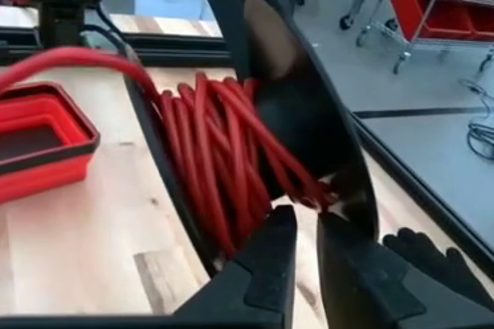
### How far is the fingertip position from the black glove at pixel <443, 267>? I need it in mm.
Roughly 388 millimeters.

